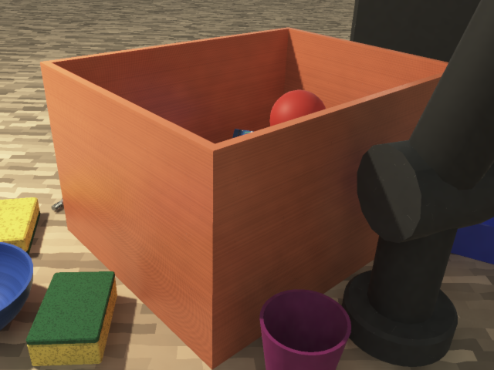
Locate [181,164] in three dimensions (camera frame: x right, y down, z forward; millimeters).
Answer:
(-51, -16, 372)

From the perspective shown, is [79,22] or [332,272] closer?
[332,272]

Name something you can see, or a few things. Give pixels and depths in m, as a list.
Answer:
- sponge [73, 319]: 0.443 m

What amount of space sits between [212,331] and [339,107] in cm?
22.7

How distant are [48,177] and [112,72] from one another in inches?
10.30

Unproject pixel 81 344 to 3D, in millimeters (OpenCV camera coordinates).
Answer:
(-147, 142, 427)

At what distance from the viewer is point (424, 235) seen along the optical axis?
39.8 centimetres

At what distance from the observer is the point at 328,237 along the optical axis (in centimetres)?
49.7

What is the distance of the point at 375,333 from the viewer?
1.459ft

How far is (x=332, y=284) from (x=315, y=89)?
33.9 cm

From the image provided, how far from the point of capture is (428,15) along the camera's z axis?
3.068 feet

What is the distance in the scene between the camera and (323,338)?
1.401 feet

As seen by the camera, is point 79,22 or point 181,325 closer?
point 181,325

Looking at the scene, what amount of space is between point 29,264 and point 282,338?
26.3cm

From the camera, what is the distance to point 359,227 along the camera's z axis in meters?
0.537

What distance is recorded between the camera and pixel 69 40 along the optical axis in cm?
161.9

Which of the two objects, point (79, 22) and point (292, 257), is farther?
point (79, 22)

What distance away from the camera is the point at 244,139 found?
1.166 feet
